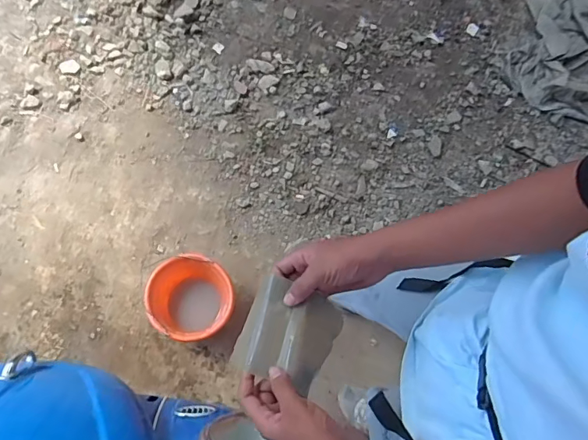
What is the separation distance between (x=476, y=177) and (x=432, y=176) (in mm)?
162

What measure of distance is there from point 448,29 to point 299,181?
88.3cm

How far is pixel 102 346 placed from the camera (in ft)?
4.395

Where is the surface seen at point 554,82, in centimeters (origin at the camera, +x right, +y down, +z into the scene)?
(98.3, -52.1, 177.6)

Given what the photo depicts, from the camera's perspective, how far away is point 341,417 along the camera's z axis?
1.340m

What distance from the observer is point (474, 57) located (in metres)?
1.793

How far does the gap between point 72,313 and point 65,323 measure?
35mm

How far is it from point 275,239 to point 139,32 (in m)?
0.921

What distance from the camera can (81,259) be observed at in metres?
1.399

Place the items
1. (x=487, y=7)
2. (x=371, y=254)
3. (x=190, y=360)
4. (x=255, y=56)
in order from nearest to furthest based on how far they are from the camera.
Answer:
(x=371, y=254), (x=190, y=360), (x=255, y=56), (x=487, y=7)

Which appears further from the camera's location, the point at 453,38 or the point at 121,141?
the point at 453,38

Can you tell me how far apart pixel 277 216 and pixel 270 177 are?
13.6 cm

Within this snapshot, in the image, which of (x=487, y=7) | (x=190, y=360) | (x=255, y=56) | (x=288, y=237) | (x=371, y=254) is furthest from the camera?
(x=487, y=7)

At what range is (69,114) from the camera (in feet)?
5.020

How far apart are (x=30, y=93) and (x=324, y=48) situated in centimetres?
106.2

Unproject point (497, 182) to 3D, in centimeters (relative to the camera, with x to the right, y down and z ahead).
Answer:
(72.2, -13.3, 165.6)

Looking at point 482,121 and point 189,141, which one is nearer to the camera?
point 189,141

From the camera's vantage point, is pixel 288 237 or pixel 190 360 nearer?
pixel 190 360

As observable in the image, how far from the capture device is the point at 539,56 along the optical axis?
1811 mm

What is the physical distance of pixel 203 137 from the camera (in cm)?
156.9

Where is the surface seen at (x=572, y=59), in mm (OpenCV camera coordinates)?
(1068, -616, 1810)

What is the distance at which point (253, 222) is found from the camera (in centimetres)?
150.2

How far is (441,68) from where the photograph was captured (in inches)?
69.19
